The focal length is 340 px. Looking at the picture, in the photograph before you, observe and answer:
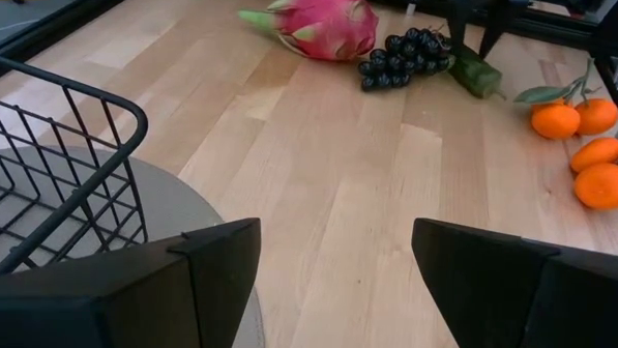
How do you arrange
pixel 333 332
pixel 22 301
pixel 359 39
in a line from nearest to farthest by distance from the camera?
1. pixel 22 301
2. pixel 333 332
3. pixel 359 39

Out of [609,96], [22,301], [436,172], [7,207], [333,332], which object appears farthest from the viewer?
[609,96]

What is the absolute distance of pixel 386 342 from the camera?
243mm

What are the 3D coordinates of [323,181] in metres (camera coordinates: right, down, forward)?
(0.015, 0.008, 0.345)

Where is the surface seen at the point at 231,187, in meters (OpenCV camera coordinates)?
(-0.076, 0.014, 0.326)

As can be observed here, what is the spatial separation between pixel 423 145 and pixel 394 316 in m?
0.217

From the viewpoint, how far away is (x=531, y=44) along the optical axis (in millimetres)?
655

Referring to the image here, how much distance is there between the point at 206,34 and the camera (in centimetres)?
53.0

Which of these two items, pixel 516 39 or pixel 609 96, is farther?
pixel 516 39

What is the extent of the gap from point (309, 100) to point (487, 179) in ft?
0.764

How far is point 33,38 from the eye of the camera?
1.445 feet

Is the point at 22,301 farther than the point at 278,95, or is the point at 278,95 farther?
the point at 278,95

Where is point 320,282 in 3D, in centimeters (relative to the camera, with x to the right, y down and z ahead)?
(0.9, 8.7, 26.9)

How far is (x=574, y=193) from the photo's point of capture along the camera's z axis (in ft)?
1.226

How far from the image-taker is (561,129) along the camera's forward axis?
41.4 cm

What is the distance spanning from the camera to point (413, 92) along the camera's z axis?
0.480m

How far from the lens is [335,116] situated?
0.422 meters

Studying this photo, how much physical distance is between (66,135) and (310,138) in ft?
0.847

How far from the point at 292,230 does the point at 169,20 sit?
0.447m

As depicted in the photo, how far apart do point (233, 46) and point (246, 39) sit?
0.097 ft

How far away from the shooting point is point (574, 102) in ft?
1.495

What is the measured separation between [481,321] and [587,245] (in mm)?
336
